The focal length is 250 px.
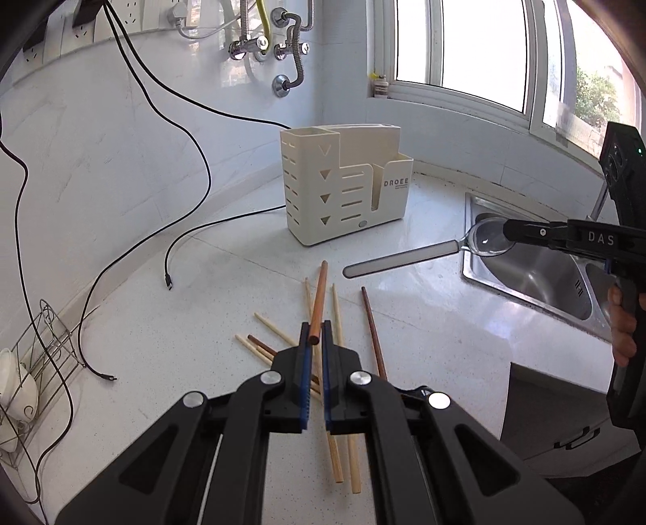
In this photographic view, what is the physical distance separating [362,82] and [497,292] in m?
0.670

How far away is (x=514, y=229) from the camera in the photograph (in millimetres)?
149

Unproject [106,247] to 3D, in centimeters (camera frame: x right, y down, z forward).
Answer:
(-34.5, -3.9, 29.1)

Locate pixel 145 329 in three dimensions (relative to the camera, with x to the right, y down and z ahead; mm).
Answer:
(-229, 77, 261)

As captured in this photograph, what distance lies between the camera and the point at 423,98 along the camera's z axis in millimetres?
570

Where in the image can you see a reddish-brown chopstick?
(319, 291)

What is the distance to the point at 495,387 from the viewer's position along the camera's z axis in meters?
0.196

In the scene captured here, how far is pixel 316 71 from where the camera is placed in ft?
1.887

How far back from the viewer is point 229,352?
0.246m

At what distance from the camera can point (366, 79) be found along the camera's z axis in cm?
56.4

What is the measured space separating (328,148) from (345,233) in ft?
0.474

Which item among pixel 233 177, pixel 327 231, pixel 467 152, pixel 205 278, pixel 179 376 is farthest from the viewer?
pixel 467 152

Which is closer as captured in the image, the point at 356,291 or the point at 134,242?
the point at 356,291

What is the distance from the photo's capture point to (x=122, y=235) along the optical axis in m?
0.314

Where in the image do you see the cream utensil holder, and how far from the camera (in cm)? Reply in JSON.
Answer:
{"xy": [343, 186], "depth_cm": 33.8}

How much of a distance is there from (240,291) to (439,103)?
2.438 feet

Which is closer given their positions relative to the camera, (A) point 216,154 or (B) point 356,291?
(B) point 356,291

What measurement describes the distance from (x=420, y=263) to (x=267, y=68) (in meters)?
0.544

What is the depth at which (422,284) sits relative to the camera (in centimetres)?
31.8
